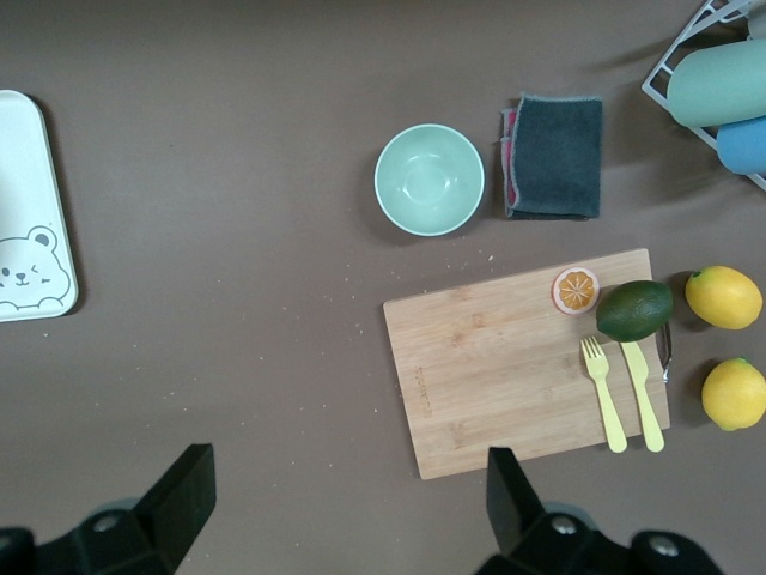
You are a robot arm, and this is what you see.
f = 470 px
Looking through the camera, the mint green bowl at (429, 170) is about 54.2 centimetres away.
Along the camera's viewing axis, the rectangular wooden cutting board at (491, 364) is 57.6 centimetres out.
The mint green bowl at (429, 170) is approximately 12.0 centimetres in width.
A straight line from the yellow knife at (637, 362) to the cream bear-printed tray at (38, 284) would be 74.9 centimetres long.
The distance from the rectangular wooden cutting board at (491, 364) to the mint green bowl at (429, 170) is 24.8 centimetres.
